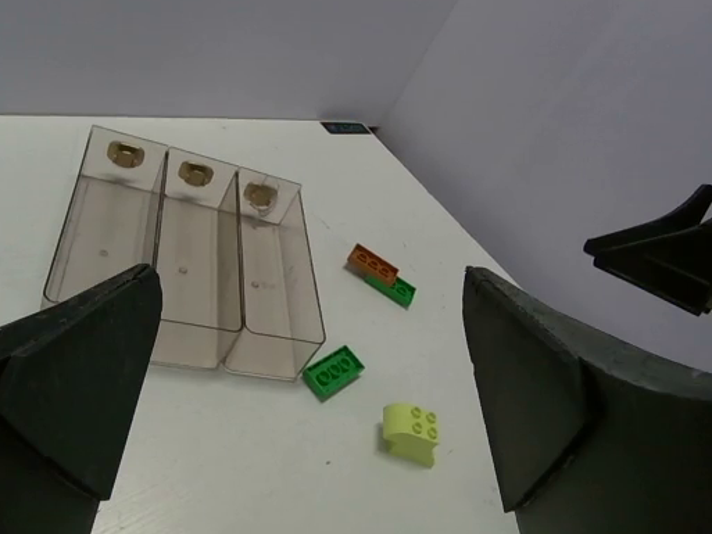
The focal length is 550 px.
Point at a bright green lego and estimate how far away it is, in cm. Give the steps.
Position in the image: (340, 368)
Endpoints: (323, 358), (343, 386)
Size in the image = √((343 - 323)² + (386 - 358)²) = 34 px
Real size ≈ 3.4 cm
Depth = focal length · real size / size in the image = 550 · 3.4 / 34 = 55.0 cm
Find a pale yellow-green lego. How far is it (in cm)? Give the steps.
Position in the image: (408, 426)
Endpoints: (410, 404), (410, 459)
Size in the image = 459 - 404 = 55 px
Real size ≈ 5.2 cm
Depth = focal length · real size / size in the image = 550 · 5.2 / 55 = 52.0 cm
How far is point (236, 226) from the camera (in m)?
0.564
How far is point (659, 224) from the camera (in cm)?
48.1
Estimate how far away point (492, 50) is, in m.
0.897
